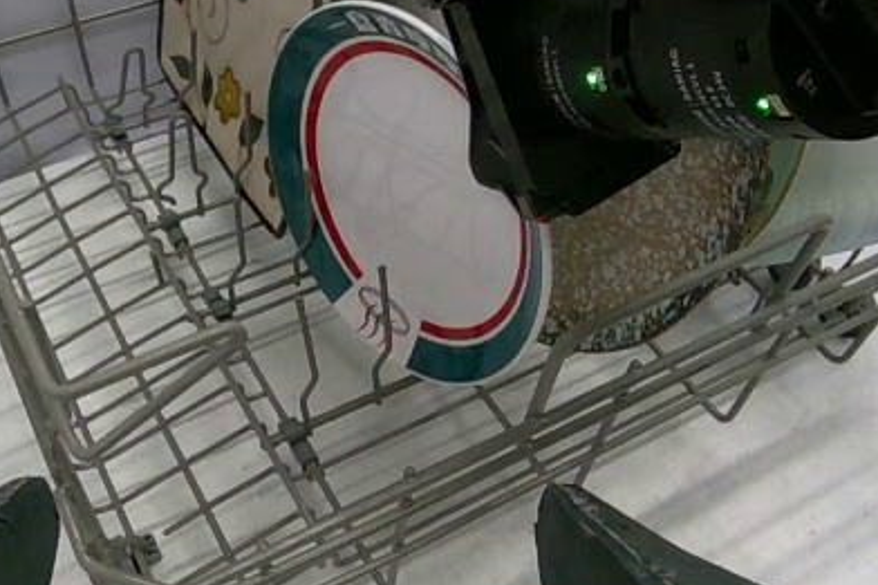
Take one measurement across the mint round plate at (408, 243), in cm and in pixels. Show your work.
Physical size: about 19.2 cm
Opposite edges: (307, 21), (496, 377)
Size in the image = sqrt((496 - 307)^2 + (377 - 21)^2) = 403 px
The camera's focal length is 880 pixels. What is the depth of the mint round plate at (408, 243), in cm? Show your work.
Depth = focal length * physical size / size in the image = 880 * 19.2 / 403 = 41.9 cm
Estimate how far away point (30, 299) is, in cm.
57.1
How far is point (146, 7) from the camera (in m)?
0.629
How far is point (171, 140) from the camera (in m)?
0.616
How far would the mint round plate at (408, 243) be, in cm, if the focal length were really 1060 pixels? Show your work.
Depth = focal length * physical size / size in the image = 1060 * 19.2 / 403 = 50.5 cm
